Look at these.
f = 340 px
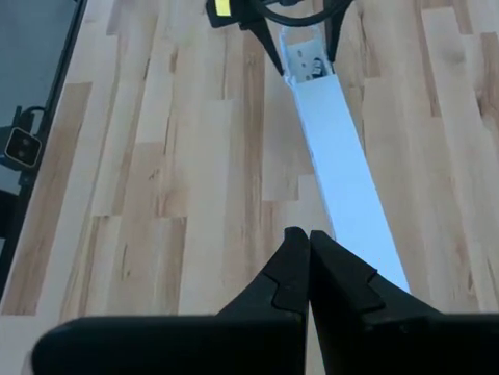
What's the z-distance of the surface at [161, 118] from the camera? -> 18.9 inches
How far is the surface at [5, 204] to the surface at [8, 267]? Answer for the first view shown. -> 3.7 inches
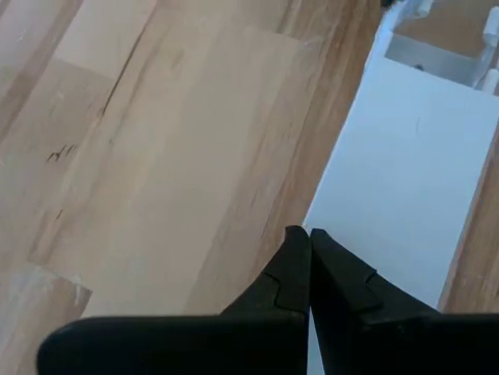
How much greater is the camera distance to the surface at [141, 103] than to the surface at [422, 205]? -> 3.4 inches
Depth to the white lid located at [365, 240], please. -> 4.2 inches
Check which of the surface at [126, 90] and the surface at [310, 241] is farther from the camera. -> The surface at [126, 90]
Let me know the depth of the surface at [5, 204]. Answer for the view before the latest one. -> 19.3 inches
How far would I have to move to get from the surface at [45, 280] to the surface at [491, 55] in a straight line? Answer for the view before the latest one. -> 24.5 inches
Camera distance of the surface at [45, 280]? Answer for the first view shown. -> 16.8 inches
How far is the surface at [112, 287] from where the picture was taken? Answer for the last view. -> 6.8 inches
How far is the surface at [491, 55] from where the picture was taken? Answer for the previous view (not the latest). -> 15.8 inches
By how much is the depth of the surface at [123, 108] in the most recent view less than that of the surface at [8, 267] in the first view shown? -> 9.9 inches
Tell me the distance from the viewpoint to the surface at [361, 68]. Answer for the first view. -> 17.2 inches
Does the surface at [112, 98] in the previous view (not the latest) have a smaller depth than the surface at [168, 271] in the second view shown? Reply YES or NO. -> NO
